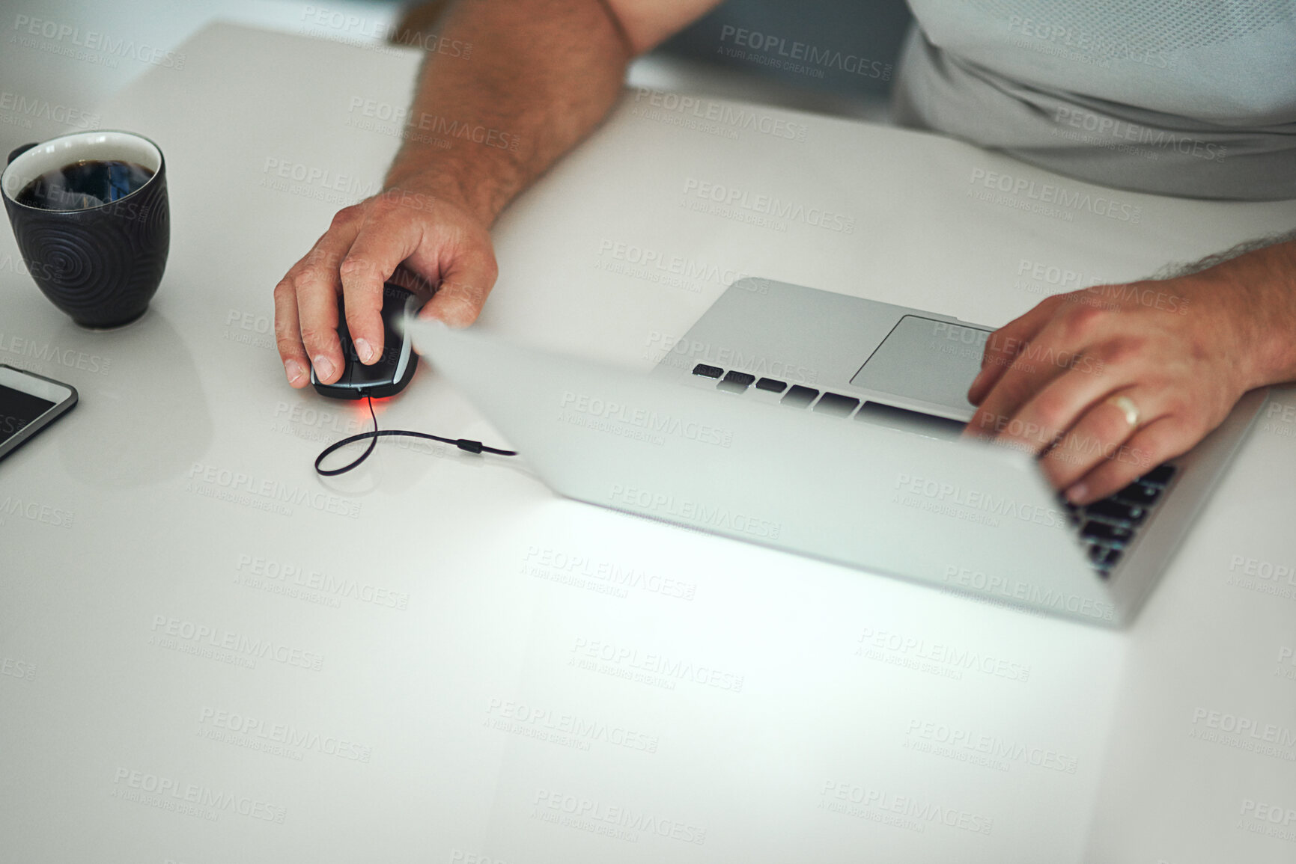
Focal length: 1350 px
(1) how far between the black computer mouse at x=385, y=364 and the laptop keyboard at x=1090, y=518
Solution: Somewhere around 33.7 cm.
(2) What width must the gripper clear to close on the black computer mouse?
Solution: About 6.1 cm across.
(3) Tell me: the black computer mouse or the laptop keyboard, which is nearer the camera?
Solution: The laptop keyboard, by the look of it.
